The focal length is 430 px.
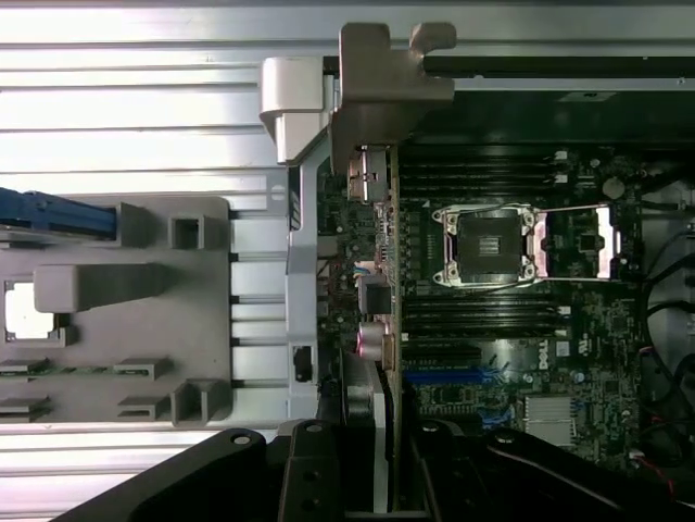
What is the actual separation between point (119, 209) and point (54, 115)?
136 mm

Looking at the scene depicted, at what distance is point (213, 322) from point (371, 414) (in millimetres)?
306

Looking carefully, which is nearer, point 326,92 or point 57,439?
point 326,92

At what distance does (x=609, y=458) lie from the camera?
1.282ft

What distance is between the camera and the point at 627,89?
23.7 centimetres

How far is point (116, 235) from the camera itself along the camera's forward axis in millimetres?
356

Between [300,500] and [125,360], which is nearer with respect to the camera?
[300,500]

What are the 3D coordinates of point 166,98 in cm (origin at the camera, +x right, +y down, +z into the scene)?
(-17.0, -15.8, 40.0)

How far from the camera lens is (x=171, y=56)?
0.400m

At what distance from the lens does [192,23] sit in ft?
1.311

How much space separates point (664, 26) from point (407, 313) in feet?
1.182

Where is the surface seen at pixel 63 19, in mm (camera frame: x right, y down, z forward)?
(-268, -233, 400)

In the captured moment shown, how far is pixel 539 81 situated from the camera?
235 mm

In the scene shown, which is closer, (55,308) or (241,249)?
(55,308)

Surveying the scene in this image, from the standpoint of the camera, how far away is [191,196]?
398 mm

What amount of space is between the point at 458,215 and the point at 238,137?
0.216 m

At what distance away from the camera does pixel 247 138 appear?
1.315 ft

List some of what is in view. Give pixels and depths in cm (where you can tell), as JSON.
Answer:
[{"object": "processor socket", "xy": [489, 246], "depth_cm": 38.3}, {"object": "gpu", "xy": [382, 250]}]
